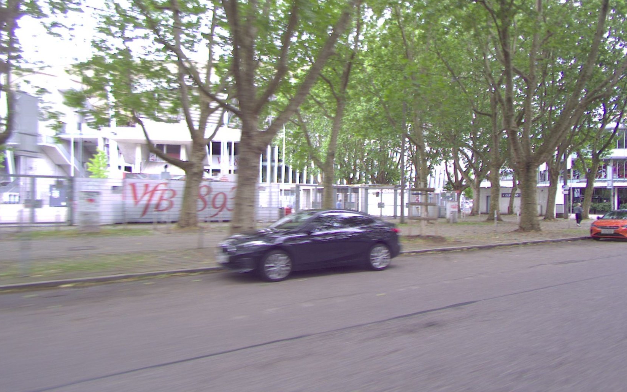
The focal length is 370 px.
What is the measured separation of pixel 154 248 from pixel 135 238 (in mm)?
2431

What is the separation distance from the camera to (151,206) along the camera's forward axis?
21.8 metres

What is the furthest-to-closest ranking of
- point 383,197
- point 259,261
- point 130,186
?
point 383,197 > point 130,186 > point 259,261

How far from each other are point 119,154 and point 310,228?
7694 centimetres

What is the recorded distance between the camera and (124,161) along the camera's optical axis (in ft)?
244

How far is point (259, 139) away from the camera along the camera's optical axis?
439 inches

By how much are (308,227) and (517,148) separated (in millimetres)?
16220

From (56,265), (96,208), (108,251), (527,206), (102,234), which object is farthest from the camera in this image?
(527,206)

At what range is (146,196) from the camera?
21688mm

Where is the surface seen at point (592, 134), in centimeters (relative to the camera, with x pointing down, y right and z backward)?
(-600, 2803, -3880)

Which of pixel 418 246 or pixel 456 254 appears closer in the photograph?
pixel 456 254

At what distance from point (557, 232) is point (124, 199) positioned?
22771mm

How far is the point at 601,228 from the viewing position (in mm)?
17960

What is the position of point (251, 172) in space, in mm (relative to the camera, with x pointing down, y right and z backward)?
(-666, -1879, -11128)

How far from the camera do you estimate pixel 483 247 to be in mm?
13298

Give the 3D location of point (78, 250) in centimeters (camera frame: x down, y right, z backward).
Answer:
(144, -644, -999)

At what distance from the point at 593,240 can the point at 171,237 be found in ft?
55.4

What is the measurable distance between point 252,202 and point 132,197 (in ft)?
43.5

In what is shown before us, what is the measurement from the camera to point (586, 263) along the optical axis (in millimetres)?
9602

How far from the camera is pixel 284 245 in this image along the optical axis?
25.3 feet

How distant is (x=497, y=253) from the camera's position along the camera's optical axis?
11.5 metres

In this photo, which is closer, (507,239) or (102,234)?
(102,234)
